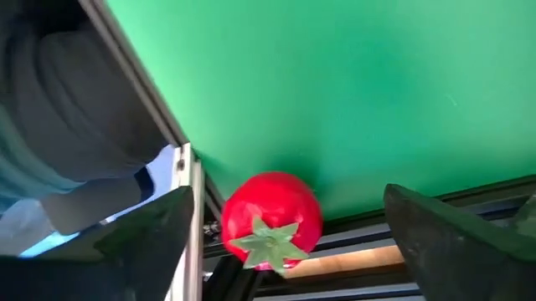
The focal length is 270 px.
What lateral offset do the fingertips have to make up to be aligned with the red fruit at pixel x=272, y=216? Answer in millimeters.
Left by 7 mm.
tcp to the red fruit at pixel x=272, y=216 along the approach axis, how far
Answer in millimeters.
~49 mm.
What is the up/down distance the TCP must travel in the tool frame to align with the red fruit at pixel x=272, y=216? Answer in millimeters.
Down by 42 mm.
